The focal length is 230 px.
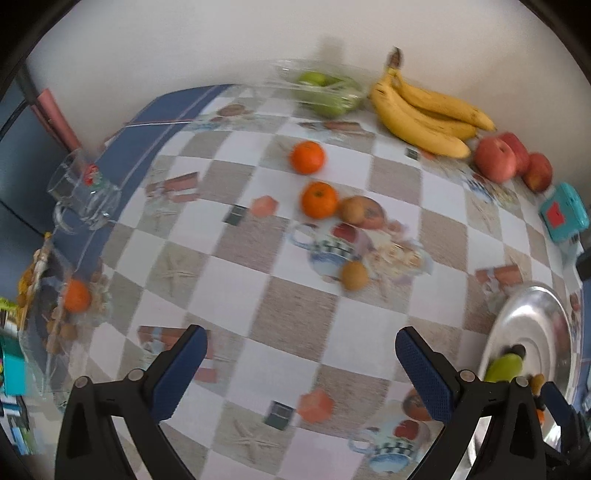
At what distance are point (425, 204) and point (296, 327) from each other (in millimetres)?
195

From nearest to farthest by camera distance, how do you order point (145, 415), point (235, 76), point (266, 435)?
point (145, 415), point (266, 435), point (235, 76)

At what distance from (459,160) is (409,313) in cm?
25.8

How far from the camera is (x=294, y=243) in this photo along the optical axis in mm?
219

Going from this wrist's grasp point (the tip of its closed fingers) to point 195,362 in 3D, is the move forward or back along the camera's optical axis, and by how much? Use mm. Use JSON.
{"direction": "back", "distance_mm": 42}

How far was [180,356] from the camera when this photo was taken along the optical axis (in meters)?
0.077

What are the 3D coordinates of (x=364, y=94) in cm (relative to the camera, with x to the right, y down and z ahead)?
(8.7, -22.3, 23.8)

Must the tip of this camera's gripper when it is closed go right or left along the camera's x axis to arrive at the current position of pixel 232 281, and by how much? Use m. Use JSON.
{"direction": "left", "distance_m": 0.063}

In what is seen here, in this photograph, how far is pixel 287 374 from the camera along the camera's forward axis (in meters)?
0.174

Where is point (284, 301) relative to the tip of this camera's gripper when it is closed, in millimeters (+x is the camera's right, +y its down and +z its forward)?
(-13, 2, 68)

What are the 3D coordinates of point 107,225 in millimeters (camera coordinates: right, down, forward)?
(-289, -52, 247)

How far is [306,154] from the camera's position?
0.223m

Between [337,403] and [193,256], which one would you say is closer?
[337,403]

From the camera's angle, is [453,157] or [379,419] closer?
[379,419]

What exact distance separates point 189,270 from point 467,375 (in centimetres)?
23.7

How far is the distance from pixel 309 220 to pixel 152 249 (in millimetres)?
184

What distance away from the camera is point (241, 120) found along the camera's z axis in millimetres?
302

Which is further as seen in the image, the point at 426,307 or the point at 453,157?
the point at 453,157

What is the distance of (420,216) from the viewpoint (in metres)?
0.223

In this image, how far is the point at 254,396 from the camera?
0.548ft

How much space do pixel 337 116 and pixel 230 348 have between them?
32.9 cm

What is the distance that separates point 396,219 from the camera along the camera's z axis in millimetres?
223

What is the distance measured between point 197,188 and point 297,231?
14.2 centimetres

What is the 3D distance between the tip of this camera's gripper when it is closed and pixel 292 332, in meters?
0.064

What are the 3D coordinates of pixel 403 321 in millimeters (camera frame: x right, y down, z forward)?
(94, 56, 185)

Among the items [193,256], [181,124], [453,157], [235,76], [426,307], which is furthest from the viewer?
[235,76]

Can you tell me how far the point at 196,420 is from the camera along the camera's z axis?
0.157 m
